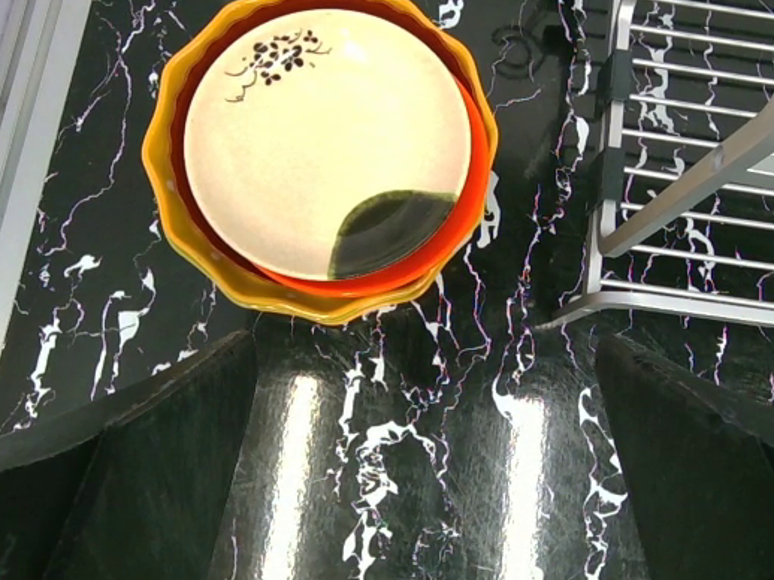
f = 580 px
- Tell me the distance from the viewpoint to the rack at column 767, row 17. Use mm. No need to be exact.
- 416 millimeters
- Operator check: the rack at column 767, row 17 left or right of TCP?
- right
